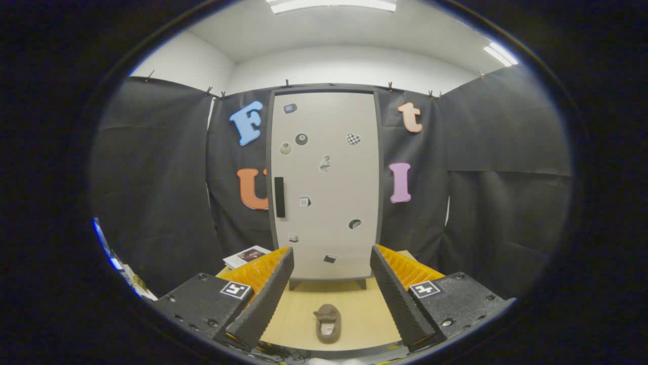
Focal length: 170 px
the shut shoe cabinet at (326, 187) - width = 37 cm.
